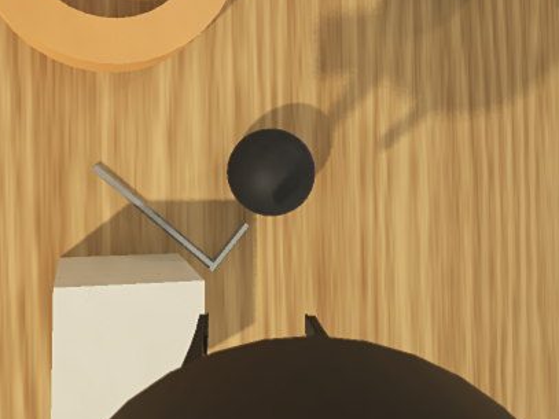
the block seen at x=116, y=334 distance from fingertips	60 mm
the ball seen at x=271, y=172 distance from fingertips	78 mm
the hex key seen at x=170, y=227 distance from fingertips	97 mm
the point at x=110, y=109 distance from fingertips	126 mm
